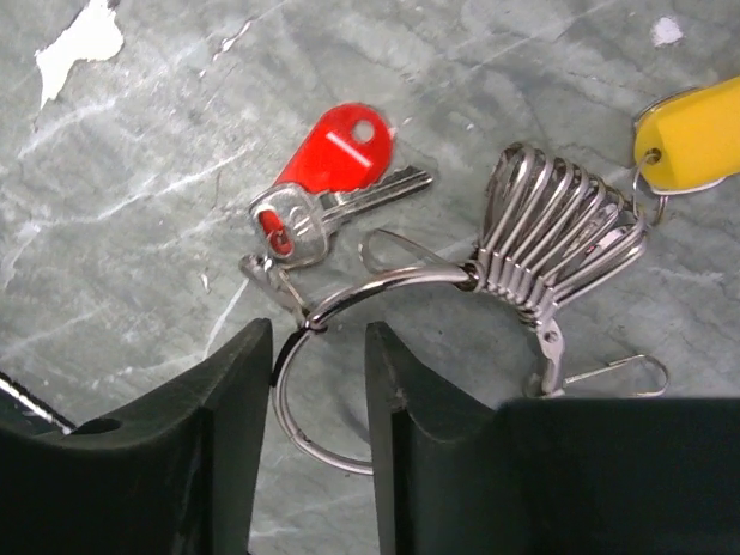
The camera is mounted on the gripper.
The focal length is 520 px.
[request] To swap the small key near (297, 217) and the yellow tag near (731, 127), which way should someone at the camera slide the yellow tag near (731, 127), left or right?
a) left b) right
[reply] a
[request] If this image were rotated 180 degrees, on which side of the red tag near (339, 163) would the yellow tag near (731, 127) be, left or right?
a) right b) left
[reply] b
